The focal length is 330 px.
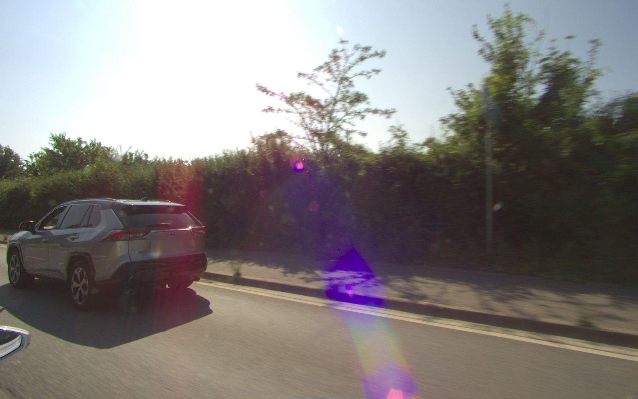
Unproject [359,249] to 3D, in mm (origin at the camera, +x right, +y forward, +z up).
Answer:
(1014, 8346, -1075)

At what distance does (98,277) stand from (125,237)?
2.59 feet

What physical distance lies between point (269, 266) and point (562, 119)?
6.96m

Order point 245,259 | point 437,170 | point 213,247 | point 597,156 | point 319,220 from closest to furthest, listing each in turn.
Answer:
point 213,247
point 597,156
point 437,170
point 245,259
point 319,220

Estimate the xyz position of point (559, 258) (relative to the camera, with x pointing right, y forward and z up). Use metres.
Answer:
(4.71, 6.41, -0.99)

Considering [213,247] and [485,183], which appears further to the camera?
[485,183]

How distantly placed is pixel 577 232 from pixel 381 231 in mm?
3920

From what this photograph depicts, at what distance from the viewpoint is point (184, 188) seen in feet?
40.5

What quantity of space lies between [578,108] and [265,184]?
7.72 metres

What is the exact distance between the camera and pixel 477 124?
25.7ft

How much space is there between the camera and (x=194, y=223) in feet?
17.9

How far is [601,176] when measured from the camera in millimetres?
5925

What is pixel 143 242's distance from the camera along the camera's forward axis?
433 cm

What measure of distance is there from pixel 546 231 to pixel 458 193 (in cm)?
185

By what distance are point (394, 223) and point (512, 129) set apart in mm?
3445

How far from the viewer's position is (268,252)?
9.55 m

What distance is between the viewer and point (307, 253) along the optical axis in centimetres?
887

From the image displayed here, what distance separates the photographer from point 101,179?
15318 mm

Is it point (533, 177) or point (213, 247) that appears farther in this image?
point (533, 177)

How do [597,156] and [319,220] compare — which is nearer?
[597,156]

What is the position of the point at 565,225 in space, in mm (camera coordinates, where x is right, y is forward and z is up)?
(4949, 6566, -390)

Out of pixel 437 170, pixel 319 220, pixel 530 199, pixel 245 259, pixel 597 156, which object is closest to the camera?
pixel 597 156

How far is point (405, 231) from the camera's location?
7617 millimetres
